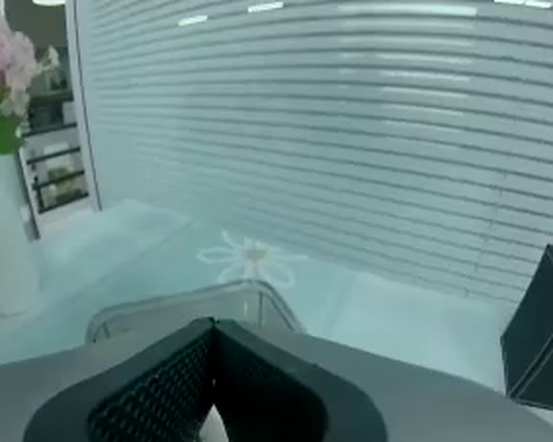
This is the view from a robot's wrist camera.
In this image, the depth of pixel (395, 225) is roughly 45 cm.
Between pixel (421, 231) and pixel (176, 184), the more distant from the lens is pixel (176, 184).
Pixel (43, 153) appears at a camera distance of 150 cm.
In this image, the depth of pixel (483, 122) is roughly 34 cm.
